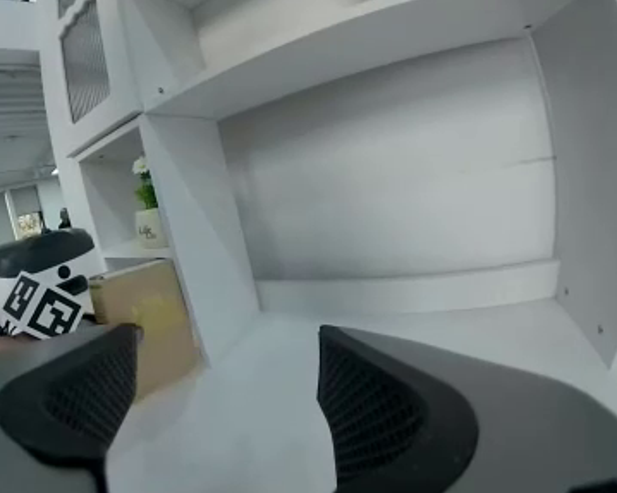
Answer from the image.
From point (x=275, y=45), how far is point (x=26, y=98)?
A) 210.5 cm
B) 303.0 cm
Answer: B
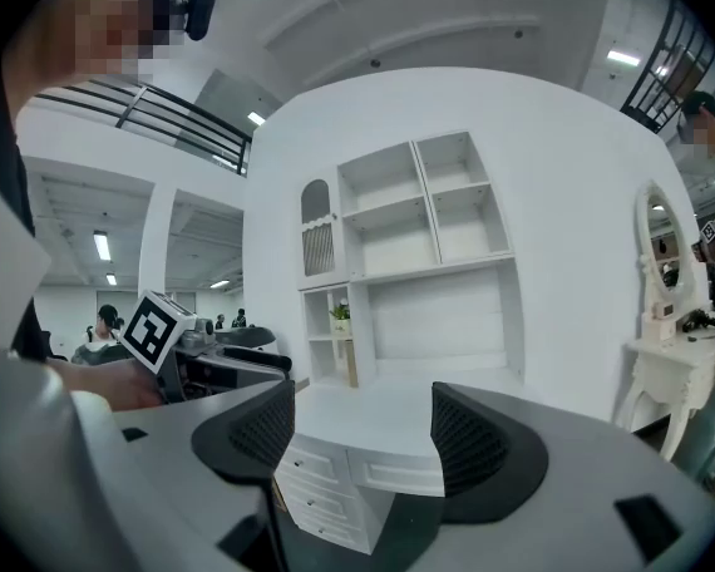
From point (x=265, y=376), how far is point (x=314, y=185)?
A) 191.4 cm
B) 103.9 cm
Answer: B
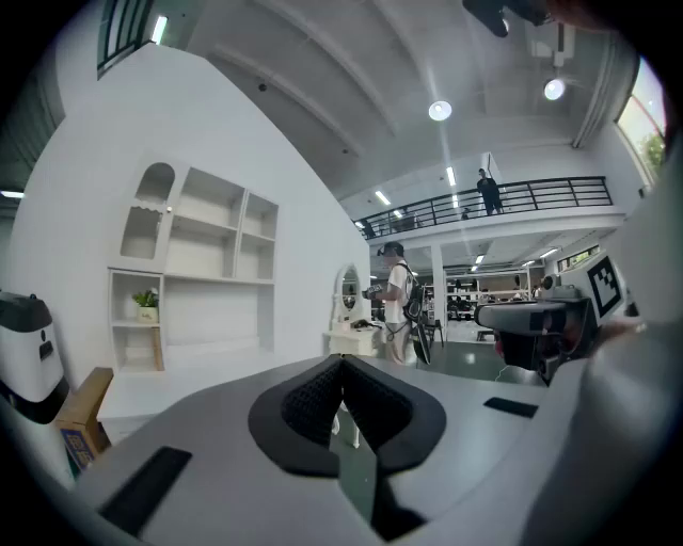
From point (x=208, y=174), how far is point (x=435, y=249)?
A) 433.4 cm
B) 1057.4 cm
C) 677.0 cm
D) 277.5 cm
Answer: A
